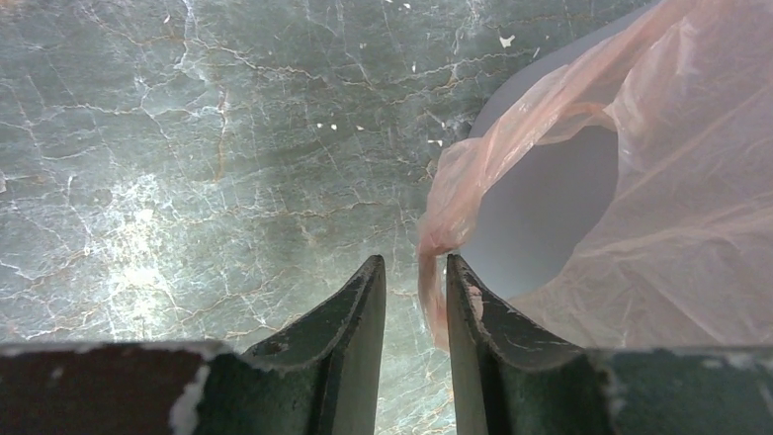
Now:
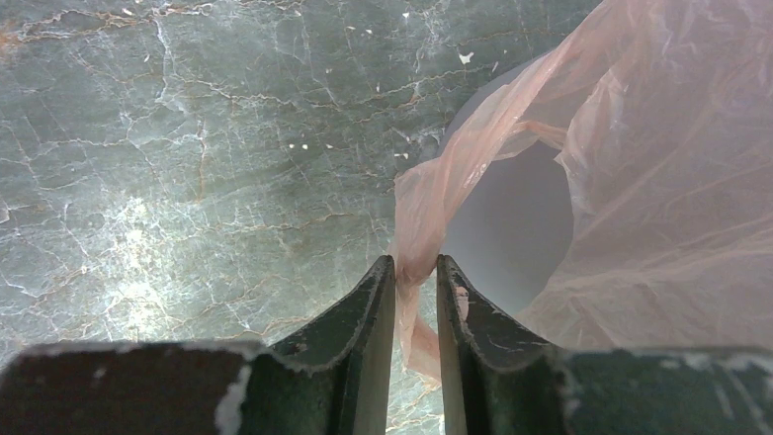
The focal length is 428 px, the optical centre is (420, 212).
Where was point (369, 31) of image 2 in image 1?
[407, 5]
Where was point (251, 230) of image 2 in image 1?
[272, 216]
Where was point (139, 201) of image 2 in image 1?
[152, 177]
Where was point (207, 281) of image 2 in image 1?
[221, 269]
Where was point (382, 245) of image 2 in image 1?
[410, 238]
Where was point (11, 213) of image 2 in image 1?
[8, 183]
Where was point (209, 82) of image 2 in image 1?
[233, 50]
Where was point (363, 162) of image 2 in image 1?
[394, 147]
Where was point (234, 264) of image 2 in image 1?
[252, 252]
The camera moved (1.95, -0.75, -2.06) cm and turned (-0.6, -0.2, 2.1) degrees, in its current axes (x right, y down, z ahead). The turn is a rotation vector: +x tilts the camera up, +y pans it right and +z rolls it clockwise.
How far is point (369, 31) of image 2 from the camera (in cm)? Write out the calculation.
Same point in image 1: (407, 5)
Lens distortion: small
With the camera's turn undone = (407, 5) rotated by (0.6, 0.2, -2.1) degrees = (401, 0)
Disparity in x = 401 - 369 = 32 px
Pixels from centre = 401 - 420 = -19 px
Depth = (focal length · move right - pixels from centre · move ahead) / disparity = (428 · 1.95 - (-19) · (-2.06)) / 32 = (834.6 - 39.14) / 32 = 795.46 / 32 = 24.9 cm
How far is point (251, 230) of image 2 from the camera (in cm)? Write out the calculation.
Same point in image 1: (272, 216)
Lens distortion: small
With the camera's turn undone = (272, 216) rotated by (0.6, 0.2, -2.1) degrees = (274, 217)
Disparity in x = 274 - 251 = 23 px
Pixels from centre = 274 - 420 = -146 px
Depth = (focal length · move right - pixels from centre · move ahead) / disparity = (428 · 1.95 - (-146) · (-2.06)) / 23 = (834.6 - 300.76) / 23 = 533.84 / 23 = 23.2 cm
